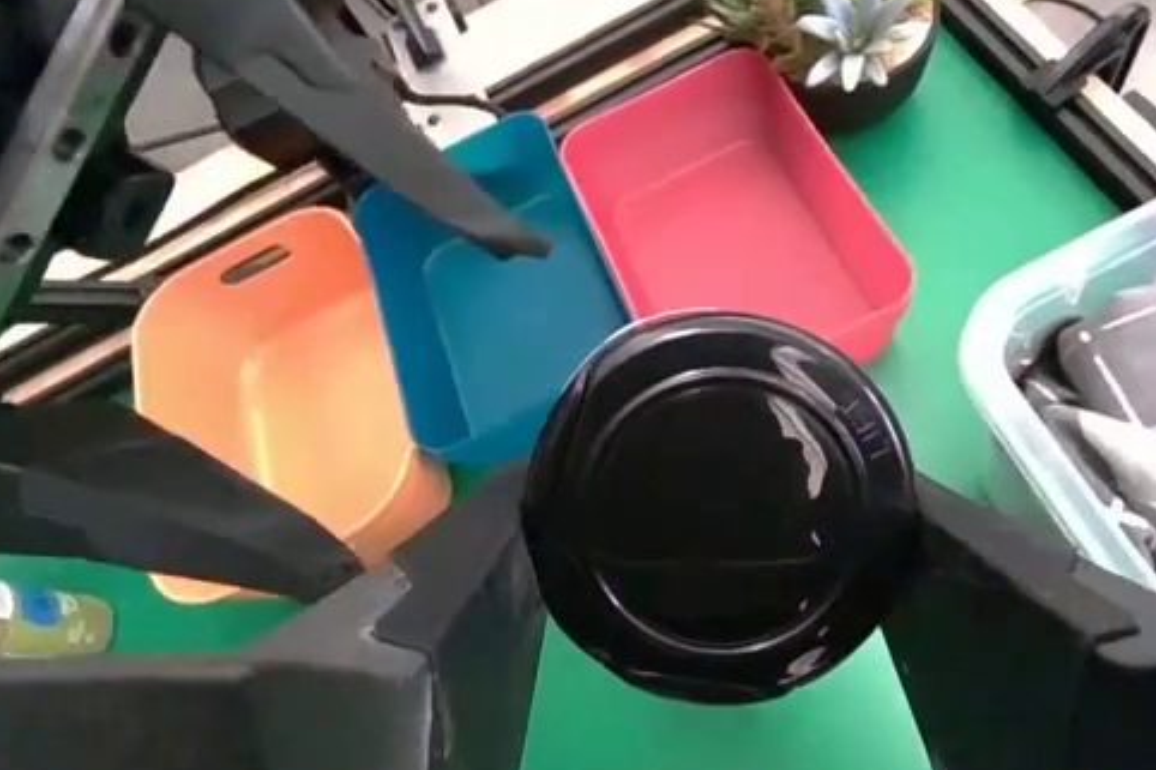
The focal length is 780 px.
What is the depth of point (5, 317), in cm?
13.8
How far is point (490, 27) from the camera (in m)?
0.596
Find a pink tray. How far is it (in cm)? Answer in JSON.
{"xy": [737, 226], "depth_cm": 46.9}
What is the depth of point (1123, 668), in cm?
5.7
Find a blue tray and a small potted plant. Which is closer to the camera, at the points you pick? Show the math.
Blue tray: at (497, 322), depth ~ 48.5 cm
Small potted plant: at (823, 3), depth ~ 39.7 cm
Compare the depths: 39.7 < 48.5
Answer: small potted plant
